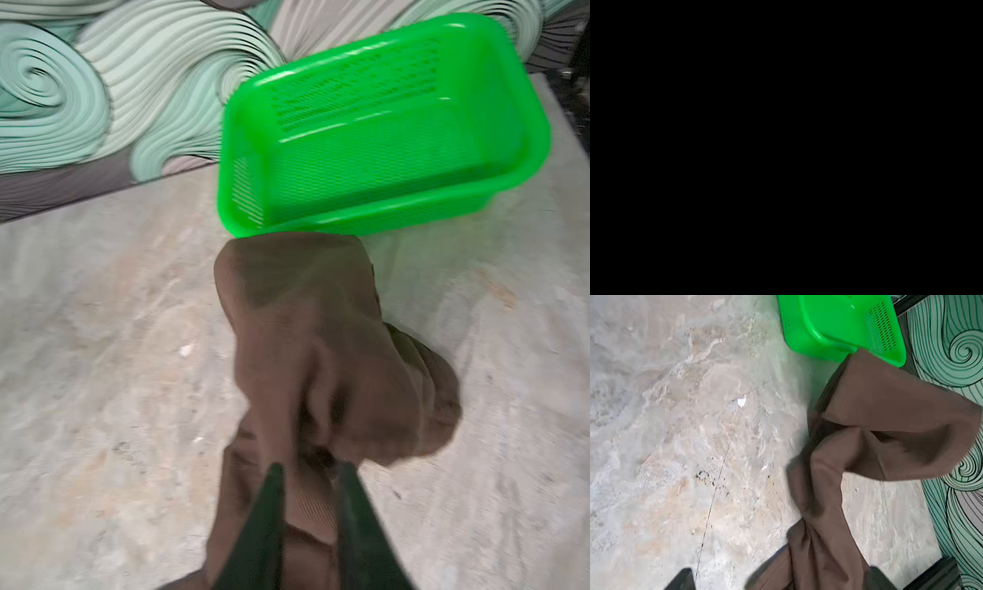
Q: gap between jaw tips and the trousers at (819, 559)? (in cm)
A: 35.4 cm
